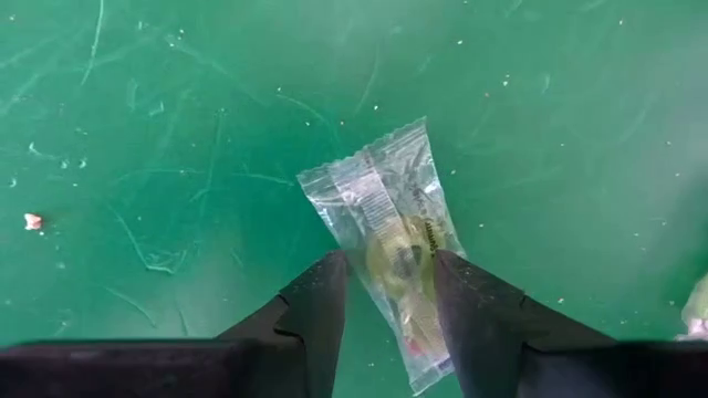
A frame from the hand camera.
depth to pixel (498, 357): 2.7in
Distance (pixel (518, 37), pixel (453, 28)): 0.7in
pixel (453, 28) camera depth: 3.5in
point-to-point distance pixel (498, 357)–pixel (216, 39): 3.5in
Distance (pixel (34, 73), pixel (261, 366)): 3.2in
